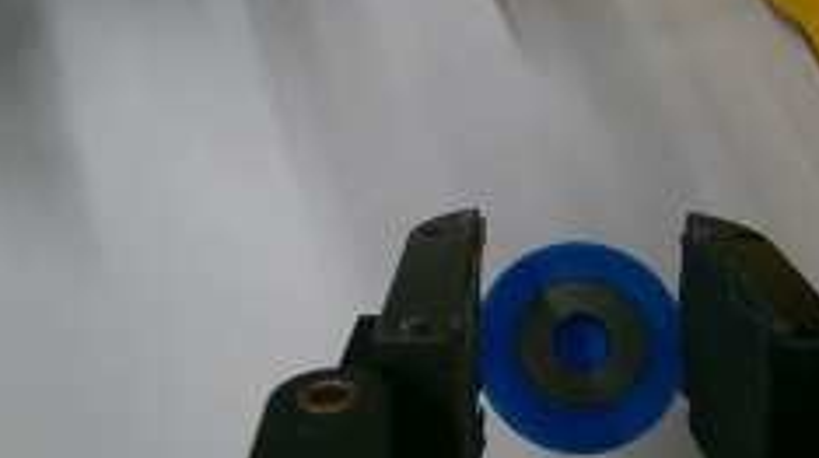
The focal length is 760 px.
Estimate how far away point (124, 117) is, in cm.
20.0
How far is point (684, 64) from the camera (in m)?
0.20
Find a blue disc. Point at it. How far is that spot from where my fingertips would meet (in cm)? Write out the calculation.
Where the fingertips would meet: at (566, 260), depth ≈ 11.2 cm
Blue disc: at (582, 337), depth ≈ 8.8 cm
Forward = object depth - fingertip depth = 8.8 - 11.2 = -2.4 cm
Right of the fingertips ≈ 0.0 cm
Down from the fingertips ≈ 0.7 cm
Total distance = √(forward² + right² + down²) = √((-2.4)² + 0.0² + 0.7²) = 2.5 cm
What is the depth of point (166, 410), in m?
0.17
